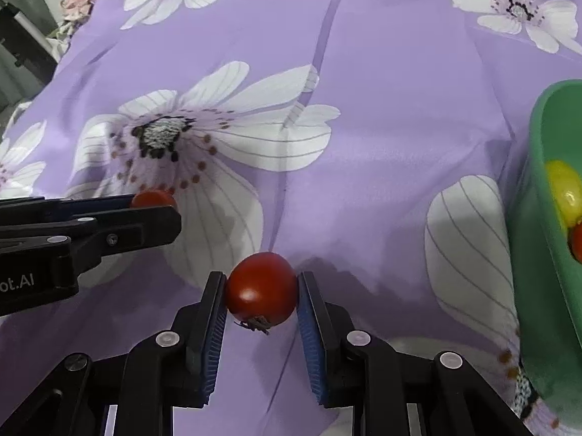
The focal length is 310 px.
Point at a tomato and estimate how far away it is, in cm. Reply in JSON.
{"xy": [261, 287], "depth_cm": 10.7}
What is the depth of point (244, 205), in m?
0.195
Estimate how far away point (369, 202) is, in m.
0.163
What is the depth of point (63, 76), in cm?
42.7
